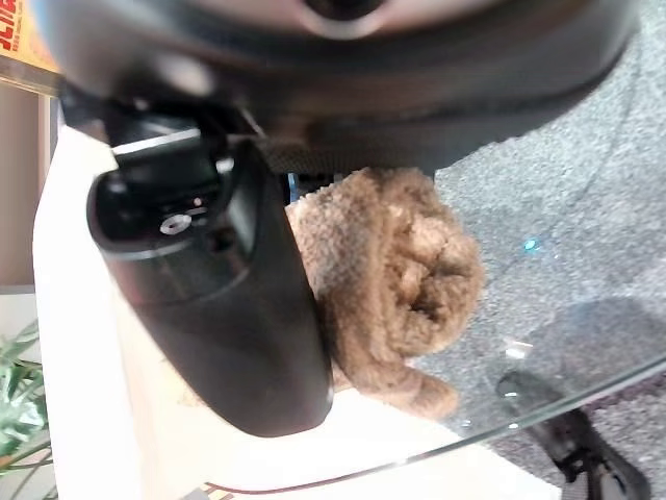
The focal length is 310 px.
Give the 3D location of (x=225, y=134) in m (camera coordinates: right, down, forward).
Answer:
(-0.021, -0.024, 0.062)

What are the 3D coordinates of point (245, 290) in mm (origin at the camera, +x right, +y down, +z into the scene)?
(-17, 7, 64)

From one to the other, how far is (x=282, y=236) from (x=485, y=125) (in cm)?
4.9

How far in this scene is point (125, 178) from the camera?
2.37 inches

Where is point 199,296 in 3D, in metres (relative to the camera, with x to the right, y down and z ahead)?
(-0.025, 0.008, 0.061)

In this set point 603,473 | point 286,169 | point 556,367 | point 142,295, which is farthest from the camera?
point 556,367

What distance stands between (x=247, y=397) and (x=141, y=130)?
0.065 m

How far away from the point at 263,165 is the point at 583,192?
0.534 meters

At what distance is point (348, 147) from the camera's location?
0.072 metres

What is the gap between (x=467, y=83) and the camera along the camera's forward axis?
52 millimetres

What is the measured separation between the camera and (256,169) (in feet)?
0.215

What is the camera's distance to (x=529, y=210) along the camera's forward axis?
481 mm

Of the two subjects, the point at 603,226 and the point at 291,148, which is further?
the point at 603,226

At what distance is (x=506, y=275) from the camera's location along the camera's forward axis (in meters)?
0.492

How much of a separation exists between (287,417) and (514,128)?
0.091m

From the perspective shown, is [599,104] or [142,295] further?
[599,104]

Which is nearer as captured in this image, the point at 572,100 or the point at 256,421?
the point at 572,100

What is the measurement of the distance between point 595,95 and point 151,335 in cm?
59.4

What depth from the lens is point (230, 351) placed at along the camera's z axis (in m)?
0.072

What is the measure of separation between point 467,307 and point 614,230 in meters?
0.491

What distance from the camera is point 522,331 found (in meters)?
0.475

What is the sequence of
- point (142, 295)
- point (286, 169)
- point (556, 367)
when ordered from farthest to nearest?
point (556, 367)
point (286, 169)
point (142, 295)

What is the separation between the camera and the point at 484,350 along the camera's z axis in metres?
0.498
